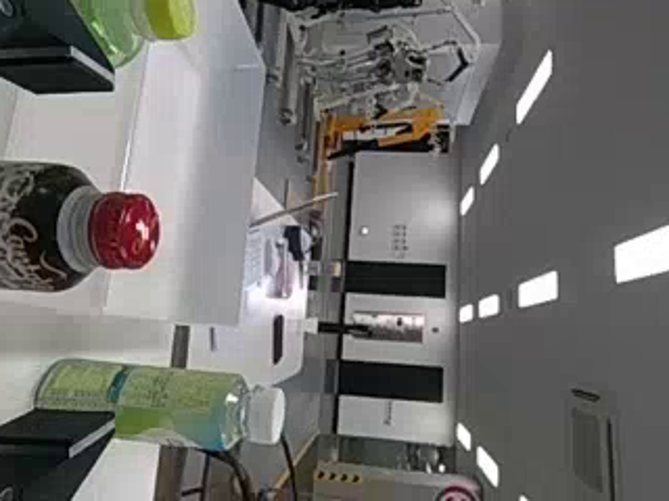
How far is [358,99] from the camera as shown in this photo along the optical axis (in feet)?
18.86

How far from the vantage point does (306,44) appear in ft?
15.76

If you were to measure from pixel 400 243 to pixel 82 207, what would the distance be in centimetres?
1096.1

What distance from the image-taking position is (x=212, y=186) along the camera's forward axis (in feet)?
1.88

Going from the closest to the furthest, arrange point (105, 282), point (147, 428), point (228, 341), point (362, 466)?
1. point (105, 282)
2. point (147, 428)
3. point (228, 341)
4. point (362, 466)

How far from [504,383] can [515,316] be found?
97.8 centimetres

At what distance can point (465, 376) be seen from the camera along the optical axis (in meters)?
9.15

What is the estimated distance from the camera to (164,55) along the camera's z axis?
501mm

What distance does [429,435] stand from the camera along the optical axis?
10.05 m

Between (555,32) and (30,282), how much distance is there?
594.9 cm

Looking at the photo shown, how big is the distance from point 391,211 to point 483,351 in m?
4.58

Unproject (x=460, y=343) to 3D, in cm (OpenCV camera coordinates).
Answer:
(275.3, 202.9, 991.6)

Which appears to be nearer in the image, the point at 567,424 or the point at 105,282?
the point at 105,282

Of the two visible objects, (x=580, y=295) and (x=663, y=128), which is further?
(x=580, y=295)

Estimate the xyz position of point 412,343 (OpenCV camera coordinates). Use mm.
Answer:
(1812, 2156, 10540)

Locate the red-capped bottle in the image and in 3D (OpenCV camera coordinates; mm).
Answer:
(21,224), at (-143, -12, 205)

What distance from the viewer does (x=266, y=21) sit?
362.2 cm

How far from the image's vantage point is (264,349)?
4.567 feet
